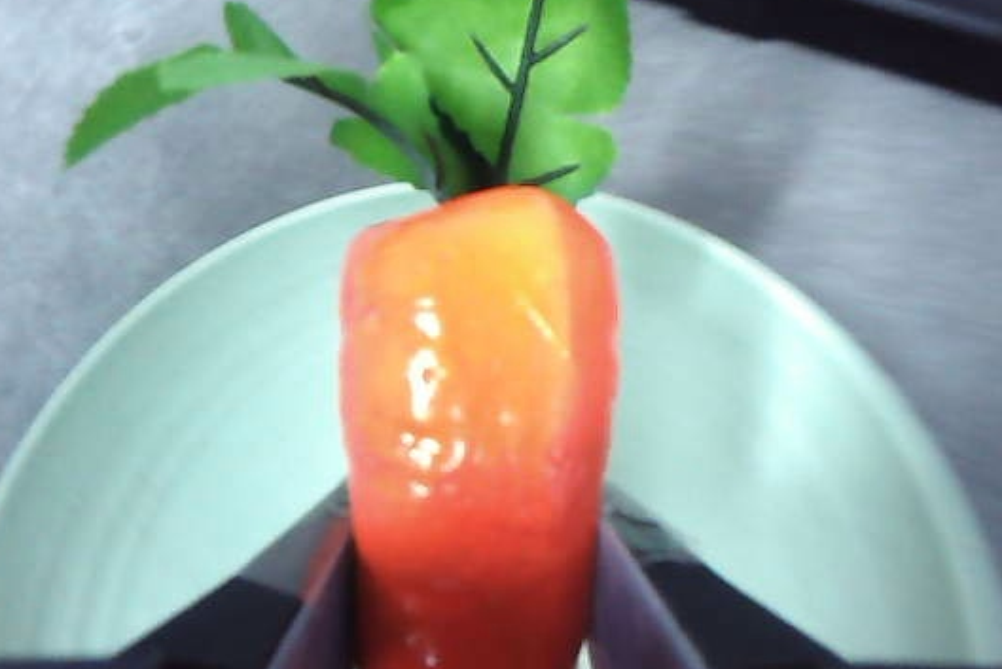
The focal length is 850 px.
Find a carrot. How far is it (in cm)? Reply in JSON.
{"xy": [480, 298], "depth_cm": 10.0}
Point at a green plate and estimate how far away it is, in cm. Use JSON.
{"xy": [188, 440], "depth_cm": 21.5}
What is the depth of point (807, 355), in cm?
17.6
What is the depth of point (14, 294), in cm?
24.4
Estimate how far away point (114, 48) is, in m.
0.280
